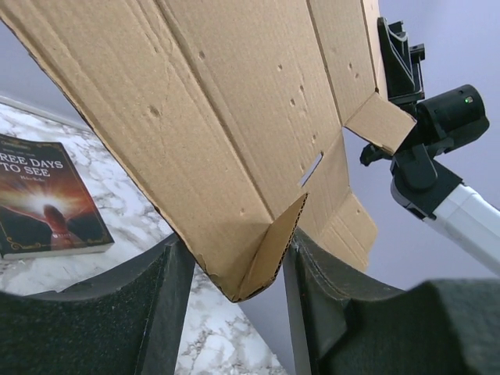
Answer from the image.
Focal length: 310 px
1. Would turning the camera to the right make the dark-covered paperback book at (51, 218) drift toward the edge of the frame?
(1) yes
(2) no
(1)
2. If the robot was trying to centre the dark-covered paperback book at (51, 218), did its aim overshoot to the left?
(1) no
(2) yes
(1)
